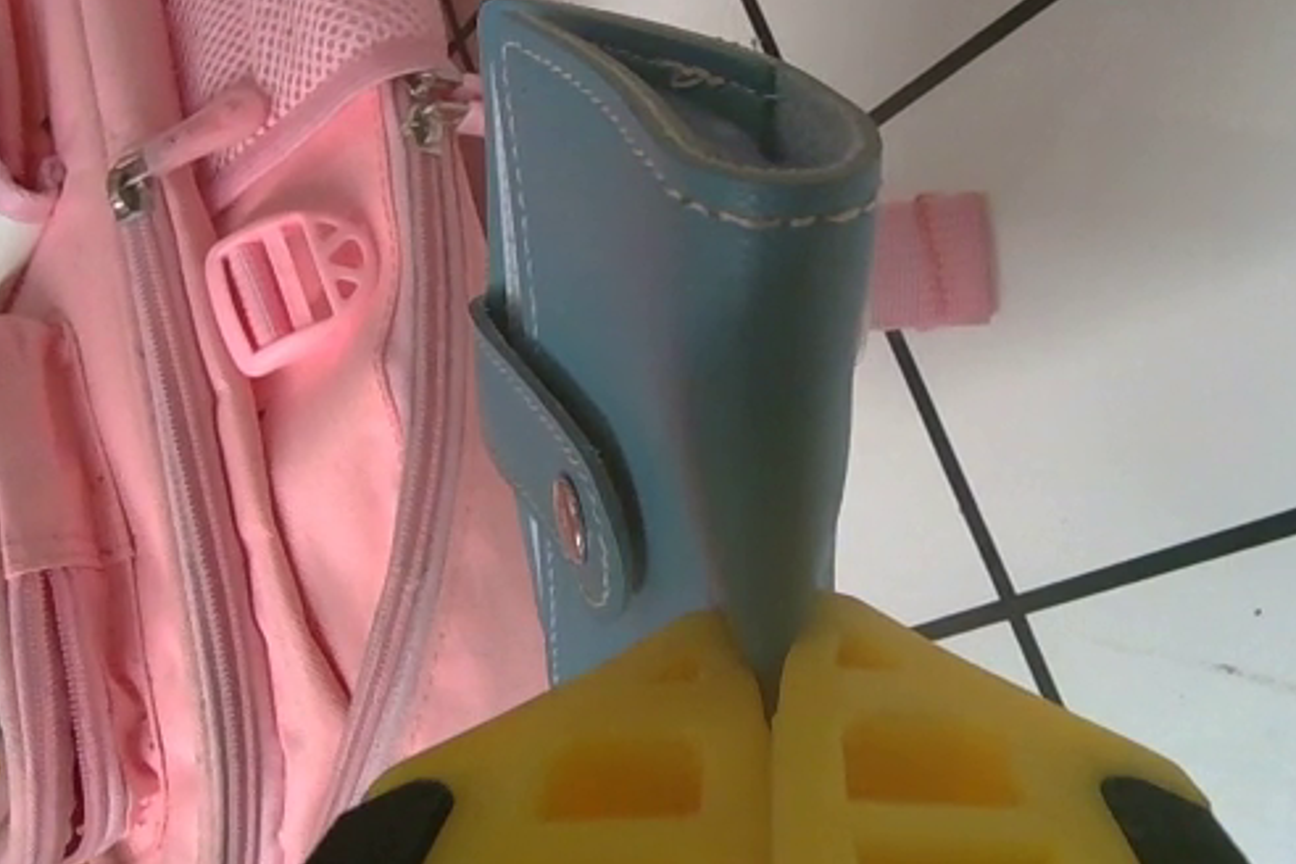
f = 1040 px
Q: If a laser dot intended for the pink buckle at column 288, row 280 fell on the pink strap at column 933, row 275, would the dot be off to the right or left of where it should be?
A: right
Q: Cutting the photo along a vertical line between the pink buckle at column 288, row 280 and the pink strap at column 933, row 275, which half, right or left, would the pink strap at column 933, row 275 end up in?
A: right
